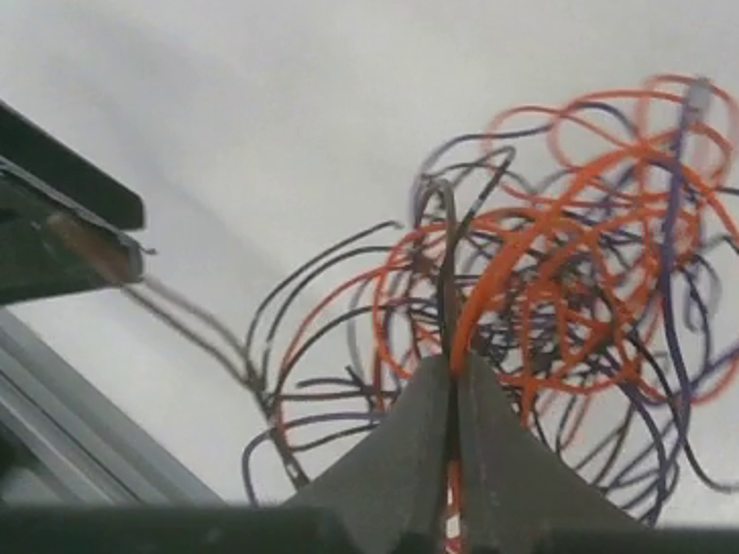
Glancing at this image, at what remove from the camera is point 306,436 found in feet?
1.350

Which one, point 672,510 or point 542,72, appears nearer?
point 672,510

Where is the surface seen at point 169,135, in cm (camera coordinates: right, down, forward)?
(-11.3, -8.2, 47.4)

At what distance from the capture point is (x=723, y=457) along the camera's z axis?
1.133ft

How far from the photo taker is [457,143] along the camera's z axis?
41.9 centimetres

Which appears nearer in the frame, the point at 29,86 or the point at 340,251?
the point at 340,251

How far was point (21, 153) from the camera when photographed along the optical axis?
216 mm

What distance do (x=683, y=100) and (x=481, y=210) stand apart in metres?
0.115

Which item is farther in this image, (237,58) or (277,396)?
(237,58)

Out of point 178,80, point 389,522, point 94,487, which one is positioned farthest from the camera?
point 178,80

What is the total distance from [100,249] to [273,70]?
266 mm

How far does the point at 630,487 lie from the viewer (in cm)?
35.6

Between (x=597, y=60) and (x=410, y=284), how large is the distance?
0.152 m

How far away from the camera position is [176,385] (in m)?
0.440

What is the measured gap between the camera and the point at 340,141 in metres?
0.440

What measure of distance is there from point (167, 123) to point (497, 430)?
1.346 feet

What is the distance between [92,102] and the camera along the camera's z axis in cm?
49.5

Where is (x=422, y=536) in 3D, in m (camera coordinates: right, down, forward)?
(0.005, 0.023, 0.071)

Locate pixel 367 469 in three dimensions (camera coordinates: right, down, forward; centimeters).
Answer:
(0.0, 2.2, 9.1)

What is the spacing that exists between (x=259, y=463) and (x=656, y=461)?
19.9 centimetres

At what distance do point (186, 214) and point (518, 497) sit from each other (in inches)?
15.77

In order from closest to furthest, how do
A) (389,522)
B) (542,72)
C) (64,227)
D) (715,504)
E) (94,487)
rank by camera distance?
(389,522) → (64,227) → (715,504) → (542,72) → (94,487)

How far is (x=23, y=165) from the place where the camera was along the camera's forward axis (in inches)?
8.52
